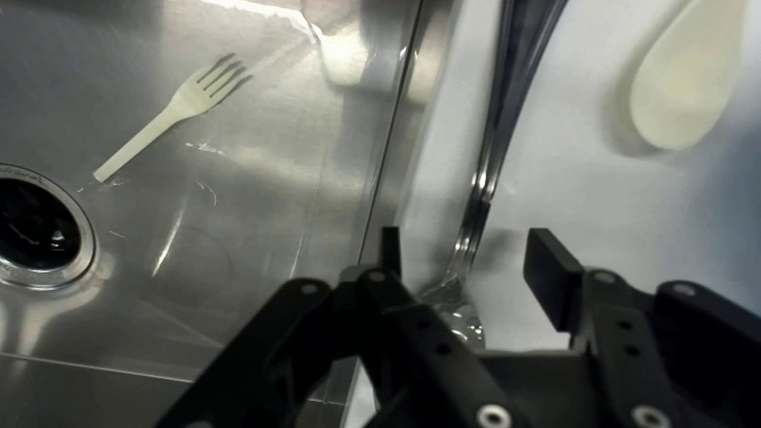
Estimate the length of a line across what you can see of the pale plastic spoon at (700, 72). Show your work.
Real size ~ 3.1 cm
Opposite edges: (651, 48), (732, 89)
Apparent size = sqrt((732 - 651)**2 + (89 - 48)**2) = 91 px
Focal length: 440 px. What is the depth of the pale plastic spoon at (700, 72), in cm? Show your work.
Distance = focal length * real size / apparent size = 440 * 3.1 / 91 = 15.0 cm
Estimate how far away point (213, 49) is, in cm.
30.3
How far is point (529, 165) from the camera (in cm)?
16.9
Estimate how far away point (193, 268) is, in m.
0.382
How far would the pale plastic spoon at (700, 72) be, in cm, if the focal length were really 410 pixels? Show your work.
Distance = focal length * real size / apparent size = 410 * 3.1 / 91 = 14.0 cm
